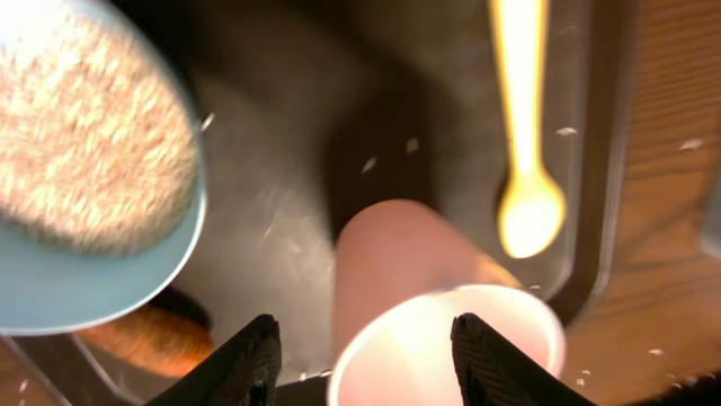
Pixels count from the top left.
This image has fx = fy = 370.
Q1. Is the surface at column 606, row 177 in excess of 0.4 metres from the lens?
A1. no

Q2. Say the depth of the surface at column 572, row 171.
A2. around 0.188 metres

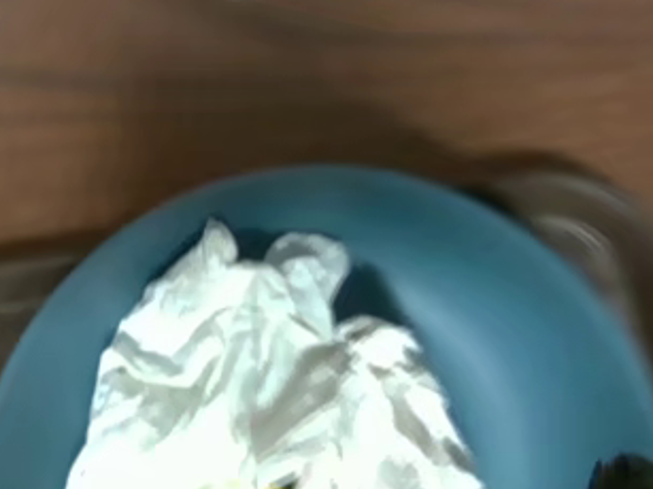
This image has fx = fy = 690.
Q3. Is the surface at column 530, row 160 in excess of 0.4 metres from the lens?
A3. no

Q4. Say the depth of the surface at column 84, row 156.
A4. around 0.262 metres

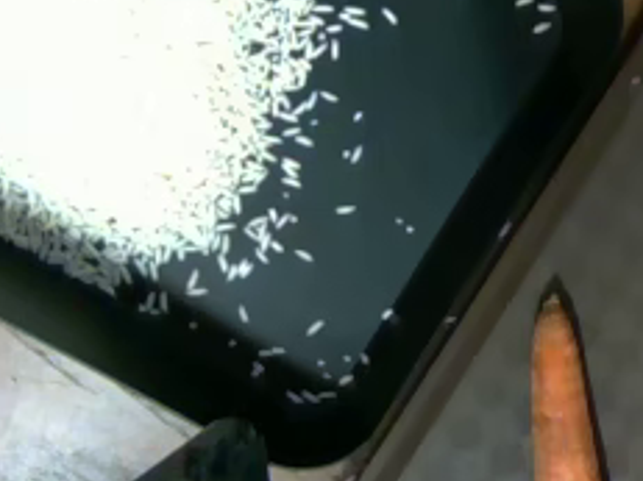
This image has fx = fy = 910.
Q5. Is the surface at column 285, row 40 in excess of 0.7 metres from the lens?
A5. no

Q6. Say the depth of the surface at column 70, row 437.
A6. around 0.330 metres

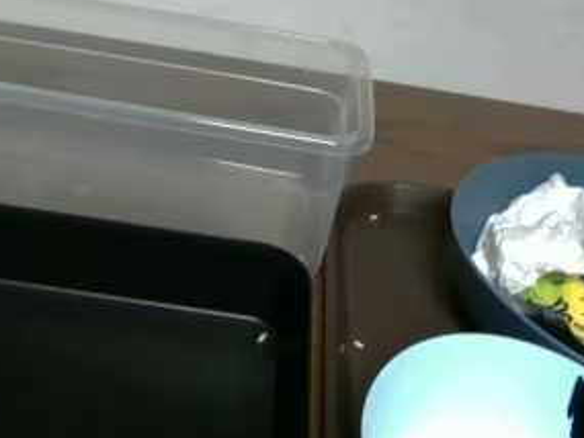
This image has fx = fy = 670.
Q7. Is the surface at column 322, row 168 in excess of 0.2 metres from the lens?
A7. yes

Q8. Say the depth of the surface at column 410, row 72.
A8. around 0.616 metres

